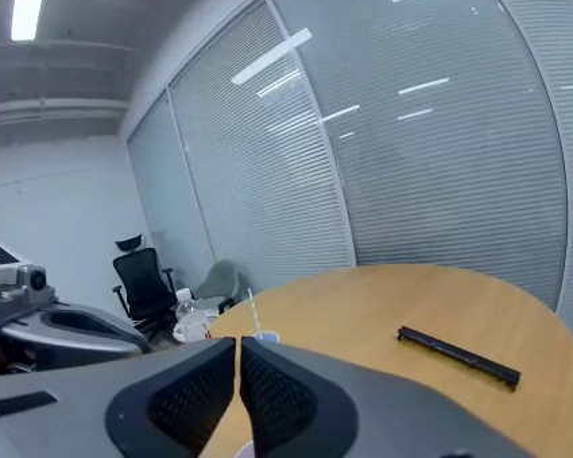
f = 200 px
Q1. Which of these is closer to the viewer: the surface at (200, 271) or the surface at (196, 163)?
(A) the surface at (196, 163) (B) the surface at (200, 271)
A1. (A) the surface at (196, 163)

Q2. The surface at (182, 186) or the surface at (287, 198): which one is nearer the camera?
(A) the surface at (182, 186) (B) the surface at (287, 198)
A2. (B) the surface at (287, 198)

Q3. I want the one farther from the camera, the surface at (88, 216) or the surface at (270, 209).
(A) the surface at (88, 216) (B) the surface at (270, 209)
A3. (A) the surface at (88, 216)

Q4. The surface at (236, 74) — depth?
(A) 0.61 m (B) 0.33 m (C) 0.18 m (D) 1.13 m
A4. (D) 1.13 m

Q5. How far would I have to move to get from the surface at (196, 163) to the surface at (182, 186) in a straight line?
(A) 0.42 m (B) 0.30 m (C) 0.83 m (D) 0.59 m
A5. (B) 0.30 m

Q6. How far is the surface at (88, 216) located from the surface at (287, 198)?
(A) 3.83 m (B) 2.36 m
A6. (B) 2.36 m

